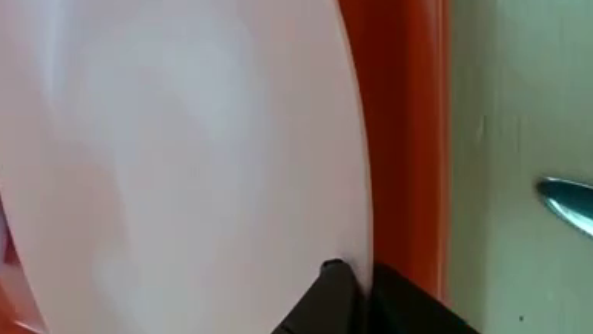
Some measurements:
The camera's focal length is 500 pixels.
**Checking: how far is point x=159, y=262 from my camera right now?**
Around 17.4 cm.

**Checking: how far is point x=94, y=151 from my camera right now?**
Around 18.4 cm.

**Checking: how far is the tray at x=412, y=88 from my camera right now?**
Around 12.9 cm.

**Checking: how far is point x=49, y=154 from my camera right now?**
Around 19.5 cm.

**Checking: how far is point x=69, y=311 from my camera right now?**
Around 20.0 cm.

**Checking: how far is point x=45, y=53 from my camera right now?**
Around 18.6 cm.

